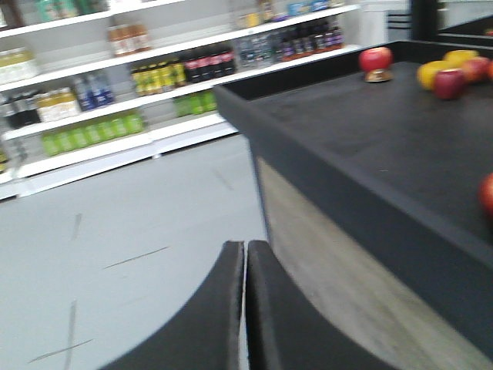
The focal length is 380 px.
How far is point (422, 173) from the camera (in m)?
0.662
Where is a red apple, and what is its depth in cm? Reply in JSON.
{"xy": [377, 58], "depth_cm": 121.6}
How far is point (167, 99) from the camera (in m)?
3.136
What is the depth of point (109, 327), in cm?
141.8
